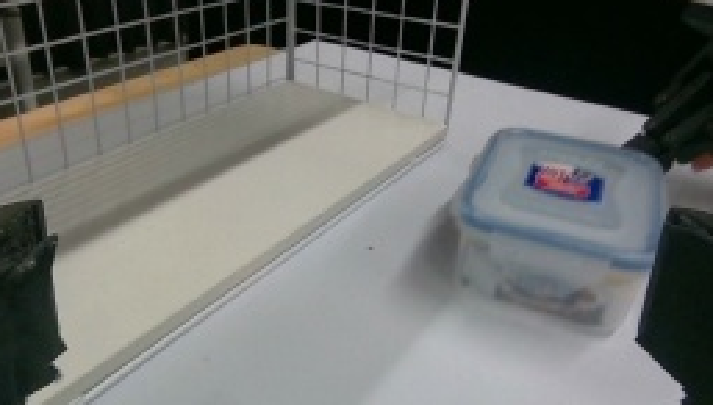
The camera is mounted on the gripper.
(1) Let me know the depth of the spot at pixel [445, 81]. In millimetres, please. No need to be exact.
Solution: ~612 millimeters.
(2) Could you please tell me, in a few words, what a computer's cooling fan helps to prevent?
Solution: Overheating of the components
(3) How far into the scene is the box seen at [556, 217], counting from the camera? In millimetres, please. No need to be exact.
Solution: ~290 millimeters.
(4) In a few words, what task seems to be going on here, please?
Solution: Handling a plastic container, perhaps to grasp it
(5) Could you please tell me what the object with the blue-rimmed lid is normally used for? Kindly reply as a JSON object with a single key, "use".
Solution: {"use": "storing food"}
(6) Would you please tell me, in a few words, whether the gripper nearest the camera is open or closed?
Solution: It is open.
